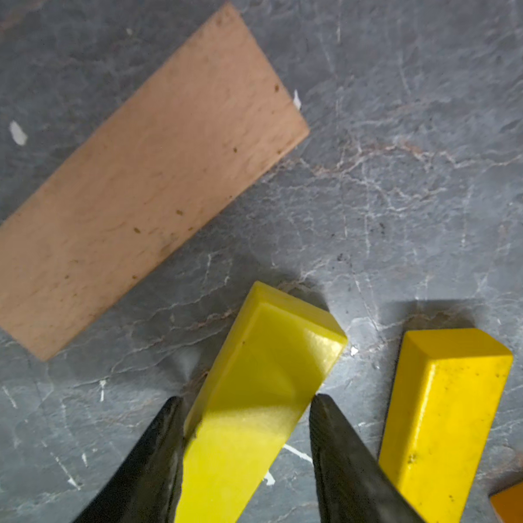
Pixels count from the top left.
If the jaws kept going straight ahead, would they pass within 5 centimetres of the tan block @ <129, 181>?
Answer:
No.
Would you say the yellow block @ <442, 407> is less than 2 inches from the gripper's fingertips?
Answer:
No.
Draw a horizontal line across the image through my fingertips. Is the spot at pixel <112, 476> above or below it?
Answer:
Below.
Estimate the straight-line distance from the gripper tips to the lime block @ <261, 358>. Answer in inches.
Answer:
1.1
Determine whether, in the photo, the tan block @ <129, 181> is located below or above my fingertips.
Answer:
Above.
